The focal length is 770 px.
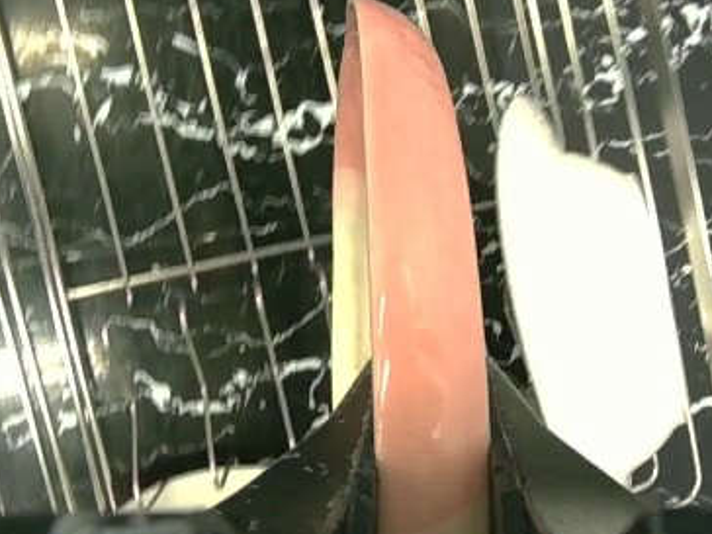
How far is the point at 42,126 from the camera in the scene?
390 millimetres

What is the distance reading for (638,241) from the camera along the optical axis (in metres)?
0.298

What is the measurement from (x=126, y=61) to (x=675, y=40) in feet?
1.142

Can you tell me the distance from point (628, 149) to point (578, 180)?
0.203 m

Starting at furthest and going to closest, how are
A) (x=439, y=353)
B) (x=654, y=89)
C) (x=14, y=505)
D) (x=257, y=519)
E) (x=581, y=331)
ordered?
(x=654, y=89), (x=14, y=505), (x=581, y=331), (x=439, y=353), (x=257, y=519)

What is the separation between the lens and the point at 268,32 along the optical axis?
1.384 ft

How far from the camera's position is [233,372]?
0.411m

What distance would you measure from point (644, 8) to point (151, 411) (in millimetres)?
394

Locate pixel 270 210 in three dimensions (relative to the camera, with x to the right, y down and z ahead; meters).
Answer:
(-0.044, -0.030, 0.419)

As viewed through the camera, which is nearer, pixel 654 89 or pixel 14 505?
pixel 14 505

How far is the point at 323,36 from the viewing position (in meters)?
0.430

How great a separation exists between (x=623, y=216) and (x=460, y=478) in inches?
9.12

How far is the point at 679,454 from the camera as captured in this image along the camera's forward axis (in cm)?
48.8

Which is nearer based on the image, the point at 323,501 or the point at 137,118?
the point at 323,501

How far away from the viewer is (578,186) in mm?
303

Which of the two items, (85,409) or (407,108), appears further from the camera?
(85,409)

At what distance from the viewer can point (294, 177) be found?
42.3 cm

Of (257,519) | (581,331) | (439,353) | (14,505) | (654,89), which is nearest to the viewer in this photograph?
(257,519)

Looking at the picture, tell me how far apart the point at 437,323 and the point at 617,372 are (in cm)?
20.4

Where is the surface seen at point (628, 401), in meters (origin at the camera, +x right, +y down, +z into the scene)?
(0.105, 0.052, 0.285)

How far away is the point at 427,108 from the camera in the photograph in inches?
4.49

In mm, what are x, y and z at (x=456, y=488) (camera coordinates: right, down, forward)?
(13, 28, 95)

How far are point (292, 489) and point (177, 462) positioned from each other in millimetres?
337
